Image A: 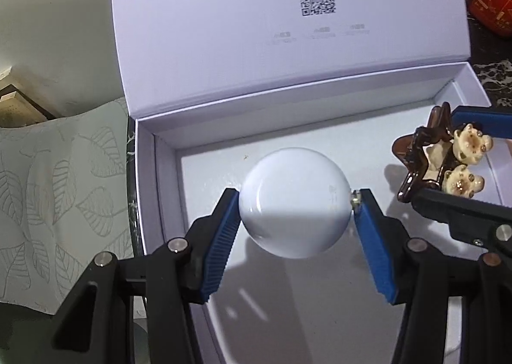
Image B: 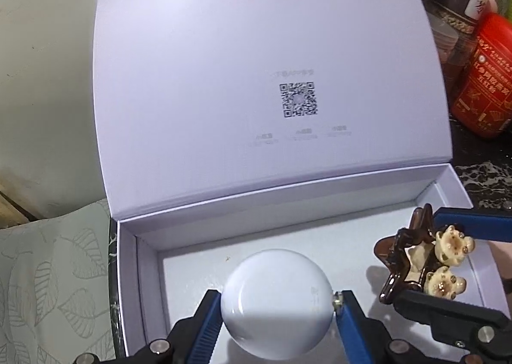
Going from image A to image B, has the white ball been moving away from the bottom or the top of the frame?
the top
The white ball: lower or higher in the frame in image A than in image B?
higher
